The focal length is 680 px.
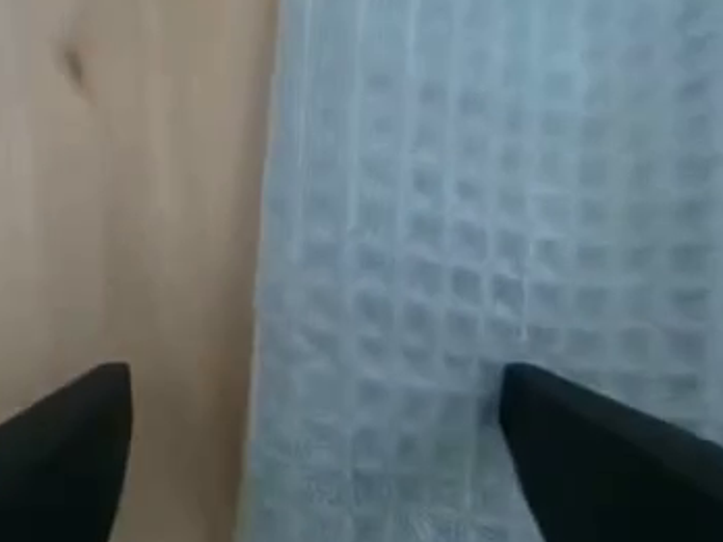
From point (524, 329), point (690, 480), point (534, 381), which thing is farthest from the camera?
point (524, 329)

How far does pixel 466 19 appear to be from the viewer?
127mm

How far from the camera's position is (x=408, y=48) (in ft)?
0.401

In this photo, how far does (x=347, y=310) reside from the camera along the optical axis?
11.6cm

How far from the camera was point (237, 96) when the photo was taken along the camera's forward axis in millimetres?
122

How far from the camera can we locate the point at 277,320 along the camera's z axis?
11.5 cm

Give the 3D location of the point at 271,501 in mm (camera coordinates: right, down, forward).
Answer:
(-16, 39, 114)

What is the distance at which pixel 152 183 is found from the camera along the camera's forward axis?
11.6cm

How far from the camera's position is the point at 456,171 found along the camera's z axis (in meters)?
0.124

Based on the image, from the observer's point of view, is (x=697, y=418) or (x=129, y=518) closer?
(x=129, y=518)

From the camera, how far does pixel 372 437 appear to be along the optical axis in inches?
4.60

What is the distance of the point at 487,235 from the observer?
125mm

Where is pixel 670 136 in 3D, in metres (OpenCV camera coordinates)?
(0.058, -0.026, 0.138)

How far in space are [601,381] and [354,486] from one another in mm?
50

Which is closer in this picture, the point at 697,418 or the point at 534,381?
the point at 534,381

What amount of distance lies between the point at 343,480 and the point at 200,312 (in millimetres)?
38

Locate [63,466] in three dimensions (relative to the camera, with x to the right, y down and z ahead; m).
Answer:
(-0.035, 0.023, 0.075)

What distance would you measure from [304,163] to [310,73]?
0.053ft

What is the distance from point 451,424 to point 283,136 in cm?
5.8

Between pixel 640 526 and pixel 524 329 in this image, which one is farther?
pixel 524 329

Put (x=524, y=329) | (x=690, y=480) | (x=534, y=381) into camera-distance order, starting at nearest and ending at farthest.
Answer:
1. (x=690, y=480)
2. (x=534, y=381)
3. (x=524, y=329)

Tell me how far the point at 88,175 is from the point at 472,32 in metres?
0.074

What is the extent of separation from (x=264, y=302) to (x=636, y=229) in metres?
0.071
